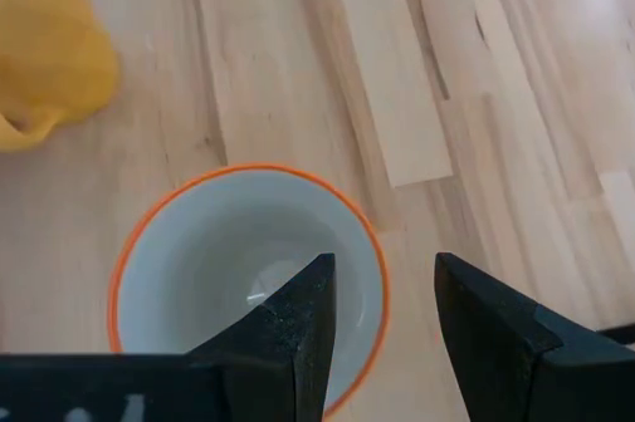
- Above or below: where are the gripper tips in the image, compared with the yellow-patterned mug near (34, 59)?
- below
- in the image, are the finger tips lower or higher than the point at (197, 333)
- higher
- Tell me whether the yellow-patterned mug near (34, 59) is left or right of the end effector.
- left
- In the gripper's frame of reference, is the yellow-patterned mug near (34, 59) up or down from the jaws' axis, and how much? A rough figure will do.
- 5 cm up
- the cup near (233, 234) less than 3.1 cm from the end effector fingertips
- no
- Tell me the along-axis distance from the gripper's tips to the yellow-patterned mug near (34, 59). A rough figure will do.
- 9 cm
